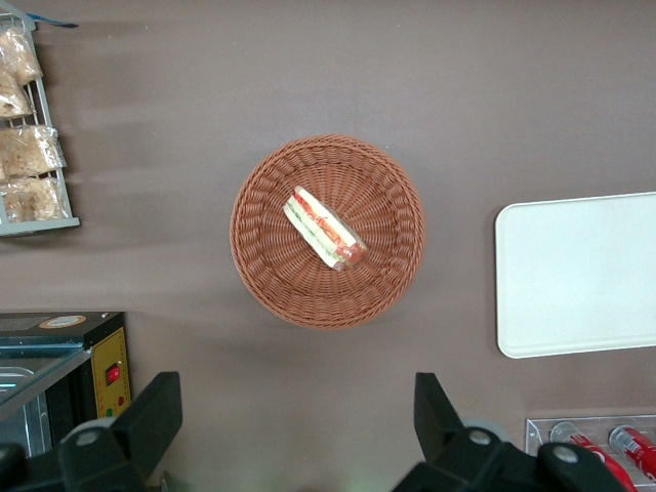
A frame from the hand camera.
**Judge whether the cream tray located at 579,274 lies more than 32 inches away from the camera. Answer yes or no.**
No.

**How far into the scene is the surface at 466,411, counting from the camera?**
71.3 centimeters.

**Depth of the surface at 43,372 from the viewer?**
46.5 centimeters.

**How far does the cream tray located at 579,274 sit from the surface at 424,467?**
66.7 centimeters.

